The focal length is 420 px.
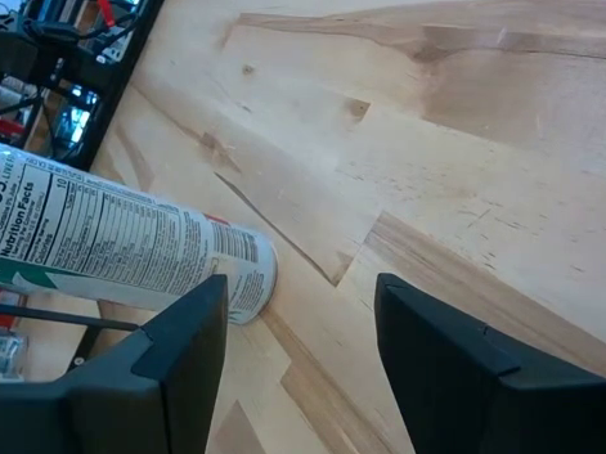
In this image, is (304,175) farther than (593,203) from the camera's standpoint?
Yes

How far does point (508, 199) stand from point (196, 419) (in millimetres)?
136

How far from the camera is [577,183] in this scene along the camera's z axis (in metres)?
0.147

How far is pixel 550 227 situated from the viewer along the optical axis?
0.488ft

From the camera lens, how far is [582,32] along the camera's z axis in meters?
0.159

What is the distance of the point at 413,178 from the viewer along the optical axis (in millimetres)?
194

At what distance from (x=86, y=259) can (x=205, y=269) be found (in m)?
0.056

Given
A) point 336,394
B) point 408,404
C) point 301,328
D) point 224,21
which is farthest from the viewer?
point 224,21

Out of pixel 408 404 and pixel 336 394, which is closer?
pixel 408 404

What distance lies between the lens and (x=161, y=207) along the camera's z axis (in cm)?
19.7

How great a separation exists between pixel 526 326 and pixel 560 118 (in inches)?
2.93

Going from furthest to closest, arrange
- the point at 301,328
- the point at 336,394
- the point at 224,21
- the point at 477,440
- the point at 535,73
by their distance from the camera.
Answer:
the point at 224,21 > the point at 301,328 > the point at 336,394 > the point at 535,73 > the point at 477,440

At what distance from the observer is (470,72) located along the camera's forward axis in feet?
0.618

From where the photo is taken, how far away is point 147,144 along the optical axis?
480 millimetres

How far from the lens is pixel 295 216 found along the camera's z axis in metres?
0.247

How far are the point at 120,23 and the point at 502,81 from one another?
0.618 meters

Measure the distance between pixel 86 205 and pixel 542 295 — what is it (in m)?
0.174

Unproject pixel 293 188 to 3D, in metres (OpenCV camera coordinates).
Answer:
(-0.006, -0.023, 0.255)

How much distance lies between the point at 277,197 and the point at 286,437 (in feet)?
0.449

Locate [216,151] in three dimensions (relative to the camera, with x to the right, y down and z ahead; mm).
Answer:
(-72, -63, 344)

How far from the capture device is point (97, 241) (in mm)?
171

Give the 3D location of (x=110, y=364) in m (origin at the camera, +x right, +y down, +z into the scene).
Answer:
(-0.029, 0.021, 0.060)

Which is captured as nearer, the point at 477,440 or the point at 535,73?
the point at 477,440
